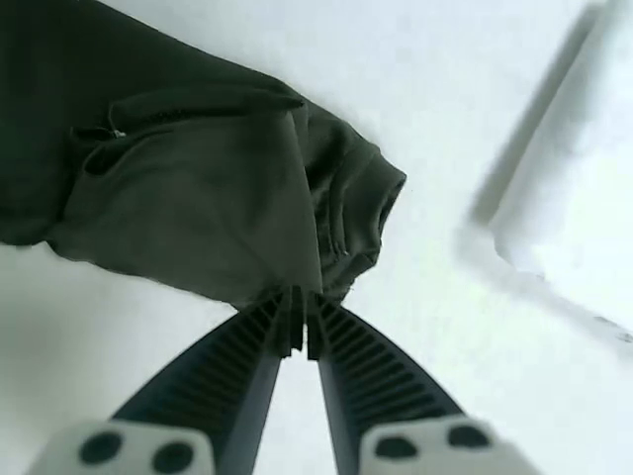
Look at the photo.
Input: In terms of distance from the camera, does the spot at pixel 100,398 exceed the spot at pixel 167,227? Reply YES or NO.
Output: YES.
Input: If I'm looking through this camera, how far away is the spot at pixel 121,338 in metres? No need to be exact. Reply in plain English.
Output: Roughly 0.24 m.
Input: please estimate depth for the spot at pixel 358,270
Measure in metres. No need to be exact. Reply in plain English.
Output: It's about 0.23 m away.
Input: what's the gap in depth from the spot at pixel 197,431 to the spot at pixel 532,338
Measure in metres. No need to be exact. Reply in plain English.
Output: By about 0.18 m.
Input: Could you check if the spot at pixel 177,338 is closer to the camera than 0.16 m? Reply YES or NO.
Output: NO.
